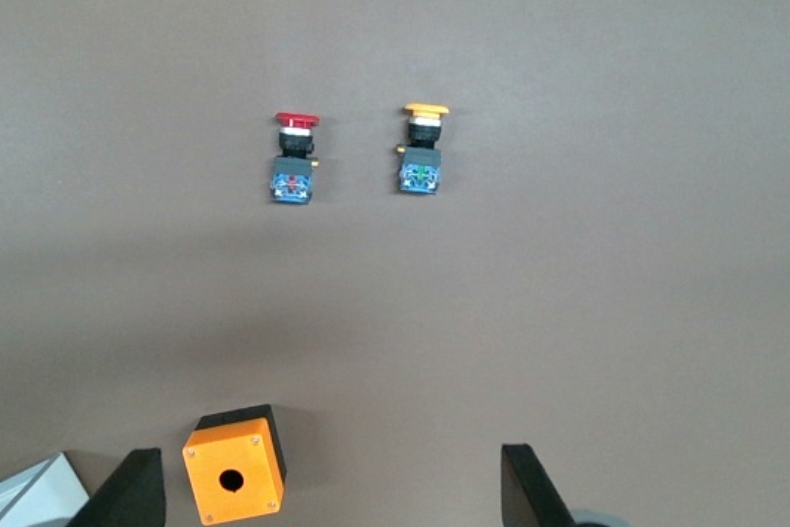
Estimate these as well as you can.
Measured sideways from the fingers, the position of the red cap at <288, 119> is 6 cm to the left.
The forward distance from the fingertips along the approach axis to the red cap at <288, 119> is 35 cm.
